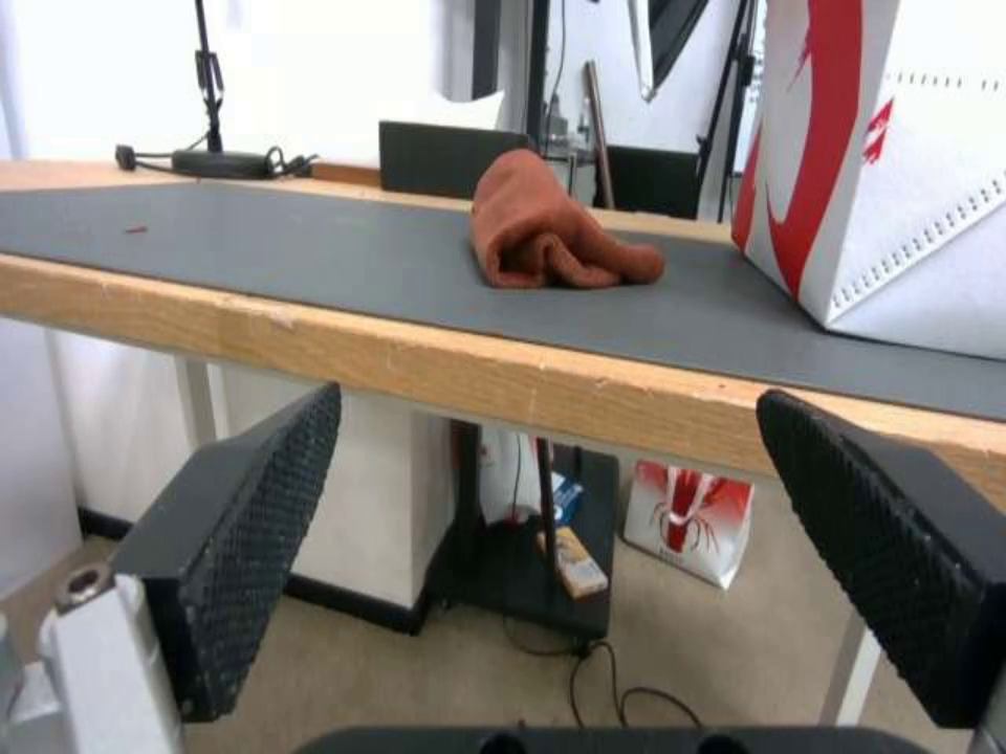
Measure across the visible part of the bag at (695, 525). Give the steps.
Physical size ≈ 30.3 cm
Endpoints: (628, 509), (747, 538)
Size in pixels = sqrt((747 - 628)^2 + (538 - 509)^2) = 122 px
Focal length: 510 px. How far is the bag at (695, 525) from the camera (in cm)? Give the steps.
Depth = focal length * physical size / size in pixels = 510 * 30.3 / 122 = 126.7 cm
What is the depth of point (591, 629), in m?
1.064
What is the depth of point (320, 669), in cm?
103.4
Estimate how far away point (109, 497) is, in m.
1.314
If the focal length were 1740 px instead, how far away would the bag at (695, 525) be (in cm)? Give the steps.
Depth = focal length * physical size / size in pixels = 1740 * 30.3 / 122 = 432.1 cm
